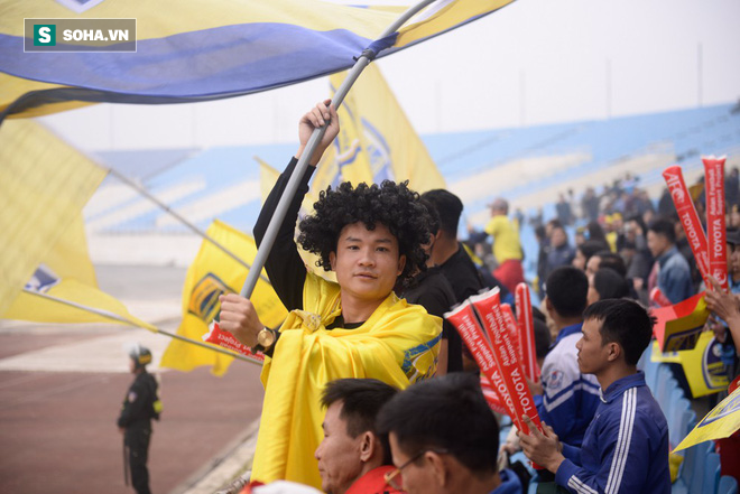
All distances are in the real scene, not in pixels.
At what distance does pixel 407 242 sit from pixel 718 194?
5.32 ft

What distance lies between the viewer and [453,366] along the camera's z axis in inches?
145

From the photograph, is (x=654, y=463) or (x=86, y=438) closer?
(x=654, y=463)

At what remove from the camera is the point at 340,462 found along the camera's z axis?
84.0 inches

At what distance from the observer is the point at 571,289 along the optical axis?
161 inches

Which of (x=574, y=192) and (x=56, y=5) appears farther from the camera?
(x=574, y=192)

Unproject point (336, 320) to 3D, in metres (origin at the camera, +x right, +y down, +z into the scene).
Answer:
(-0.11, 0.26, 2.69)

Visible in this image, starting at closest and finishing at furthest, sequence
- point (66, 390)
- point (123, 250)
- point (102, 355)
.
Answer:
point (66, 390), point (102, 355), point (123, 250)

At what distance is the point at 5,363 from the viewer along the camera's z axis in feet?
49.5

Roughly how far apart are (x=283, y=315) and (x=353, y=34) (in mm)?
2745

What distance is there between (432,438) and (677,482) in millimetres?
2926

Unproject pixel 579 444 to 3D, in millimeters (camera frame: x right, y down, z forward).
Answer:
(935, 882, 3469)

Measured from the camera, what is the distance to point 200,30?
3.08 m

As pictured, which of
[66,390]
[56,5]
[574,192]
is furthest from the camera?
[574,192]

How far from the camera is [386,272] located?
263 centimetres

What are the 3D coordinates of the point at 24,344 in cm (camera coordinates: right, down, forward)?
(-779, 220, 1747)

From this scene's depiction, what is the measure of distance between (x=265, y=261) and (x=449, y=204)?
6.54 ft

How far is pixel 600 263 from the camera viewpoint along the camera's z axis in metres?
5.91

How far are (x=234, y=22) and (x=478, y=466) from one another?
6.74 ft

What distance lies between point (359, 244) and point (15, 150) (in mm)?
1947

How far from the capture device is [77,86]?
302 cm

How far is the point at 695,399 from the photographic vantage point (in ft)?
16.1

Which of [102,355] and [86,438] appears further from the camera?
[102,355]
